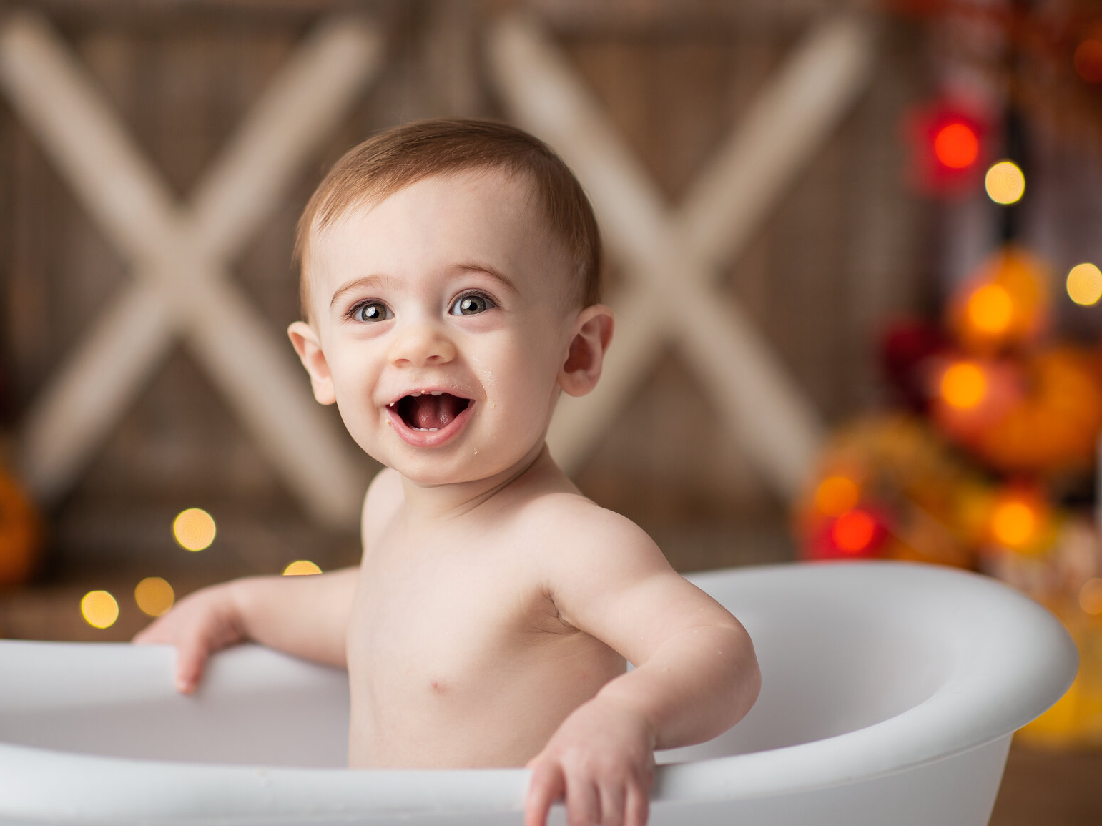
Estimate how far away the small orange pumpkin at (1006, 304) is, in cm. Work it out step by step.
Endpoints: (950, 310), (1050, 309)
True span ≈ 17.8 cm
Apparent span = √((1050 - 950)² + (310 - 309)²) = 100 px
Focal length ≈ 1470 px
Distance = focal length · true span / apparent span = 1470 · 17.8 / 100 = 261.7 cm
